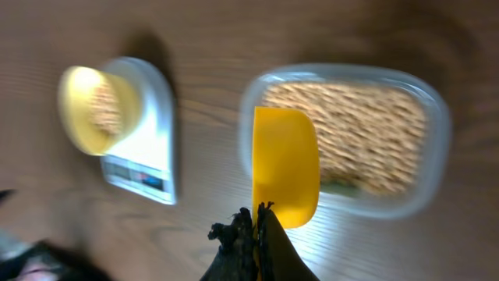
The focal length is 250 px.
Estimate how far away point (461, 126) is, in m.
0.224
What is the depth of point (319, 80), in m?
0.219
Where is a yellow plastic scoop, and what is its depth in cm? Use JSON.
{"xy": [286, 176], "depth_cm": 11.3}
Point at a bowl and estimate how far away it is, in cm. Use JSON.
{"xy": [364, 204], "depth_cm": 21.2}
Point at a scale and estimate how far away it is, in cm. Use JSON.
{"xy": [137, 162], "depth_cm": 40.8}
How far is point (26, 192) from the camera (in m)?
0.681
